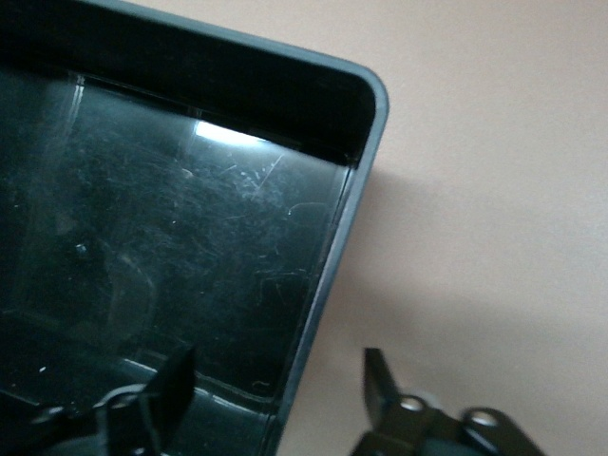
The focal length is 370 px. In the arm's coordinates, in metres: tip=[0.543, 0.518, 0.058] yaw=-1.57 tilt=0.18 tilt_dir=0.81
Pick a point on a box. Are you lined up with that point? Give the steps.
Box: at (190, 238)
Where the gripper would land: (300, 327)
Gap right in the image: about -0.072 m
Gap up in the image: about 0.055 m
Image right, in the arm's axes = (cos(yaw), sin(yaw)) = (cos(-1.57), sin(-1.57)) = (0.001, -1.000)
Image up, in the arm's axes = (-sin(yaw), cos(yaw)) = (1.000, 0.001)
Move = gap right * image right + gap up * image up = -0.072 * (0.001, -1.000) + 0.055 * (1.000, 0.001) = (0.055, 0.072) m
Target = tip + move = (0.543, 0.518) + (0.055, 0.072) = (0.598, 0.590) m
Distance to move = sqrt(0.055^2 + 0.072^2) = 0.091 m
Lined up (within 0.02 m)? 0.091 >= 0.02, so no
